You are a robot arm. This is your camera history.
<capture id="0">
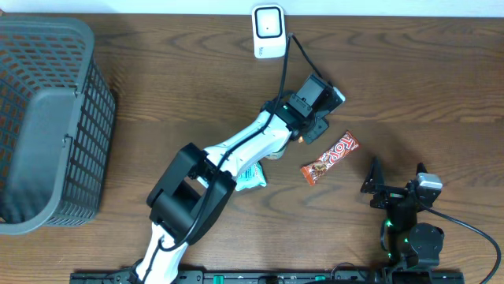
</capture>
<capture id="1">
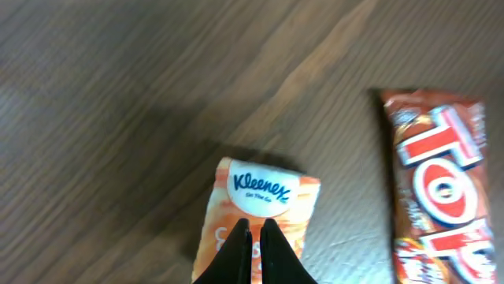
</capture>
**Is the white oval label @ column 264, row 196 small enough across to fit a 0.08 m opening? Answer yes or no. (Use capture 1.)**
yes

